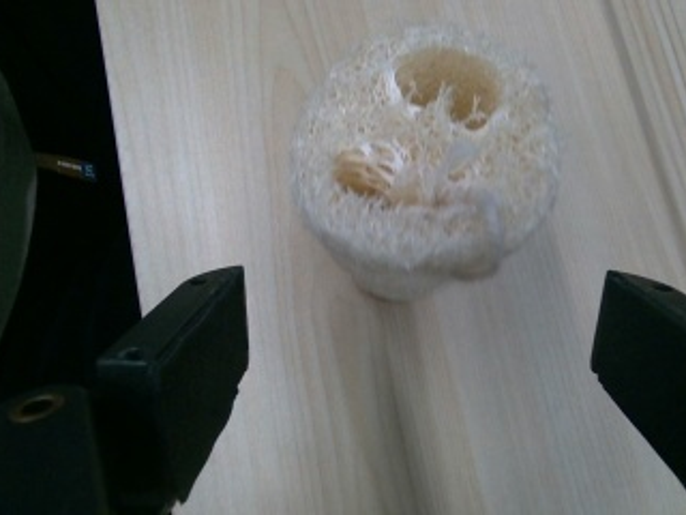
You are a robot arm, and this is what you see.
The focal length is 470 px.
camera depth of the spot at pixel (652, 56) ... 0.185 m
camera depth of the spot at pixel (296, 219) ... 0.180 m
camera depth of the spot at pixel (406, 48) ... 0.106 m
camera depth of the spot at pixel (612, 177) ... 0.177 m
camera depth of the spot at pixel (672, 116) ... 0.180 m
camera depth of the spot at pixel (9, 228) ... 0.271 m
